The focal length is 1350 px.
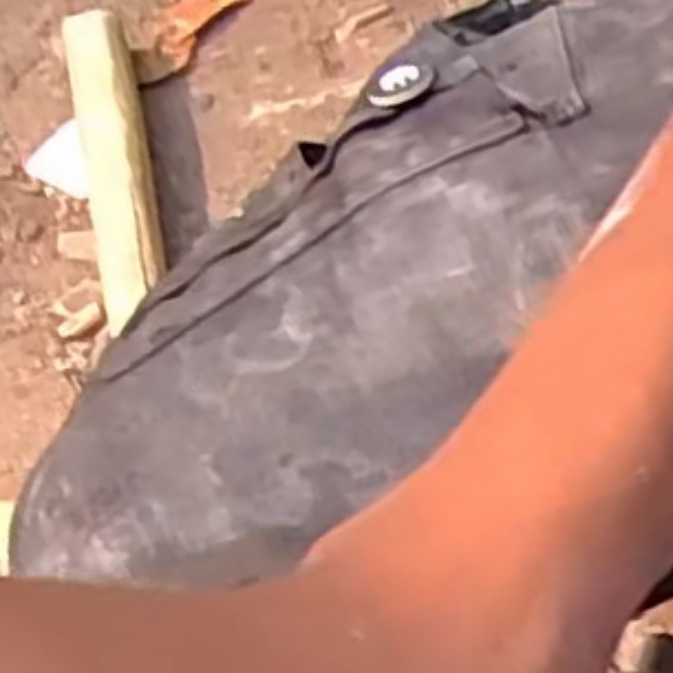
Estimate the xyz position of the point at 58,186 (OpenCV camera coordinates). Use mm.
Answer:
(-153, -82, 737)

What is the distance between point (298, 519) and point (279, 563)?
0.012m

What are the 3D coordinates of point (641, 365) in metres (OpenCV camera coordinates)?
(0.046, 0.004, 0.211)

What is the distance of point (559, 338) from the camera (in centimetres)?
22.3

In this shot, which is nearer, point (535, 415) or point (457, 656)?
point (457, 656)

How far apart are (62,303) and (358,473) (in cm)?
40.0

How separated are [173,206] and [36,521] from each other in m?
0.383

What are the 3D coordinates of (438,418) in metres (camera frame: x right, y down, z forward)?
(0.025, 0.021, 0.345)

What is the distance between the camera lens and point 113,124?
2.320ft

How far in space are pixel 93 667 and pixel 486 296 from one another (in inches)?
8.00

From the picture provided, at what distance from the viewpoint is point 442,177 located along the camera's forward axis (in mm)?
372

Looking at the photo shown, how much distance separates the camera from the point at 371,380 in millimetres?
346

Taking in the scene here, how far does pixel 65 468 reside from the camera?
363mm

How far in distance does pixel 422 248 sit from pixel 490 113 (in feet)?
0.163

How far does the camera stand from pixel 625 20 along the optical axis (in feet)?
1.368

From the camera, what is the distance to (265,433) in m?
0.346

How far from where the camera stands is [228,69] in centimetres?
76.8

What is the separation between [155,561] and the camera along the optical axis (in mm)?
344

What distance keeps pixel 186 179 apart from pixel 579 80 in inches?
14.77
